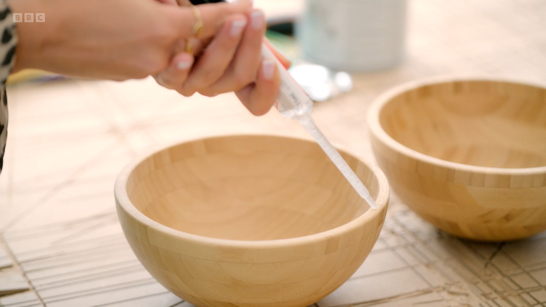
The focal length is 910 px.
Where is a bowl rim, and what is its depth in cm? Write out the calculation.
Location: (249, 244)
Edge pixels: (114, 196), (387, 205)
Span in the image = √((387 - 114)² + (205 - 196)²) = 273 px
Actual span ≈ 15.9 cm
Distance = focal length · actual span / span in the image = 910 · 15.9 / 273 = 53.0 cm
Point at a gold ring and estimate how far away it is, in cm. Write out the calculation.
Location: (198, 22)
Edge pixels: (195, 5), (199, 37)
Span in the image = √((199 - 195)² + (37 - 5)²) = 32 px
Actual span ≈ 1.9 cm
Distance = focal length · actual span / span in the image = 910 · 1.9 / 32 = 54.0 cm
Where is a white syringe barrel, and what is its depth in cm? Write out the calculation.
Location: (289, 91)
Edge pixels: (264, 43), (301, 115)
Span in the image = √((301 - 264)² + (115 - 43)²) = 81 px
Actual span ≈ 5.1 cm
Distance = focal length · actual span / span in the image = 910 · 5.1 / 81 = 57.3 cm
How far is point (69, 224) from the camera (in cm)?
69.6
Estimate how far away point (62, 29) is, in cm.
49.8
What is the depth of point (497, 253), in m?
0.651
